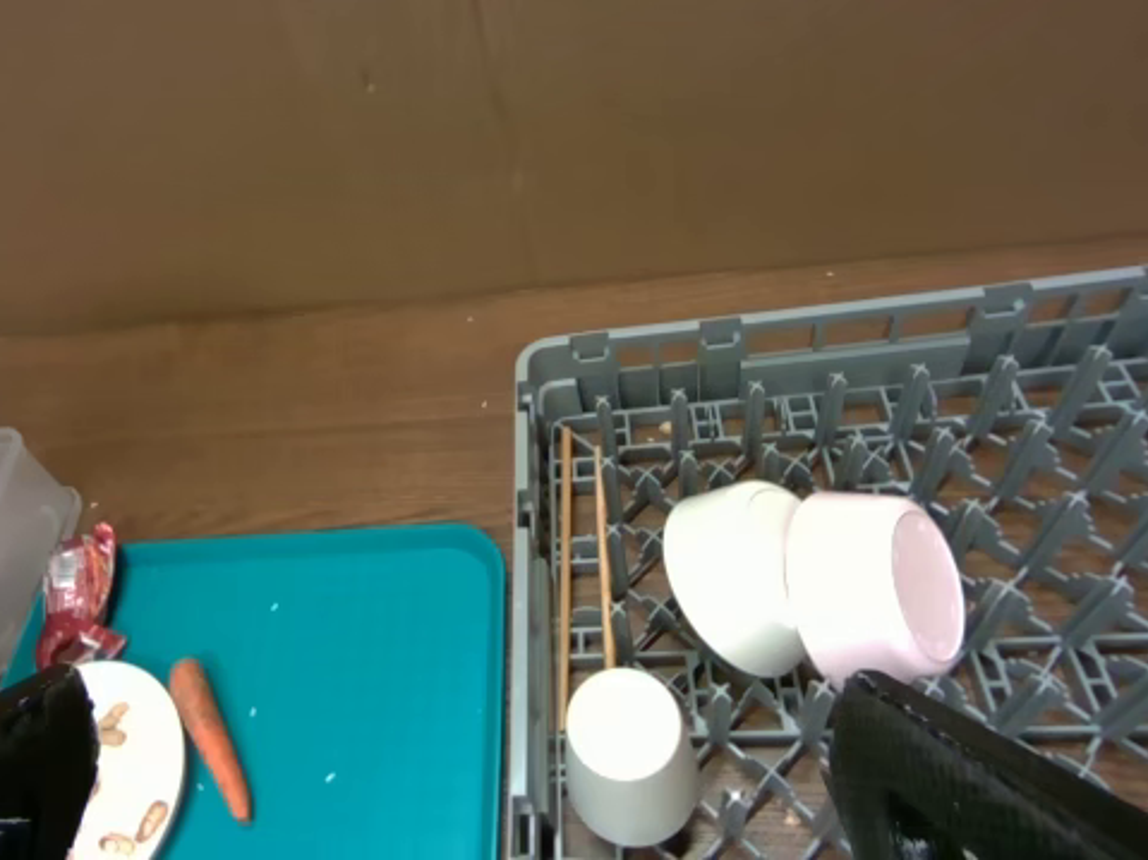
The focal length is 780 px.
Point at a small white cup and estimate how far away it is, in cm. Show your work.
Pixel: (636, 779)
Edge pixels: (566, 756), (693, 756)
Apparent span = 693 - 566 = 127 px
True span ≈ 6.3 cm
Distance = focal length × true span / apparent span = 780 × 6.3 / 127 = 38.7 cm
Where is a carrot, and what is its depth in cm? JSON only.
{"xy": [188, 679], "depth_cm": 57.1}
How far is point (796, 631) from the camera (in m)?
0.421
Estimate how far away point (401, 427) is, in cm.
71.3
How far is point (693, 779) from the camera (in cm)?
41.2
